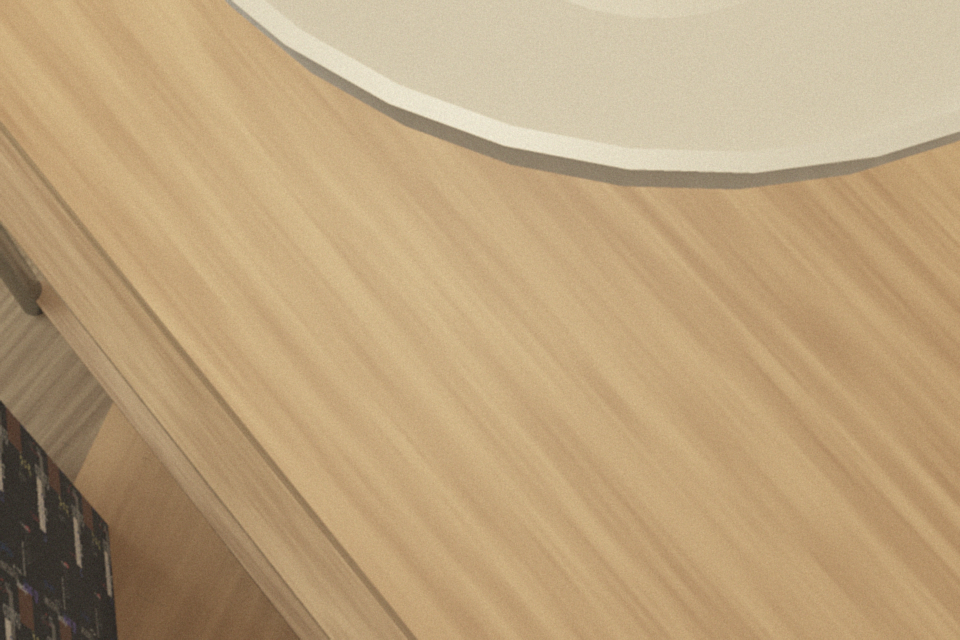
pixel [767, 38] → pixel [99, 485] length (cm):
58
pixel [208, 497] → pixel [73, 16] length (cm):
51
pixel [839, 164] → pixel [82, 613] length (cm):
55
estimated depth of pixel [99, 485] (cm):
83
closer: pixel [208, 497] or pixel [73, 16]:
pixel [73, 16]
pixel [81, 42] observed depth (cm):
32
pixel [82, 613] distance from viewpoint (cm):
73
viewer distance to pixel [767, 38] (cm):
31
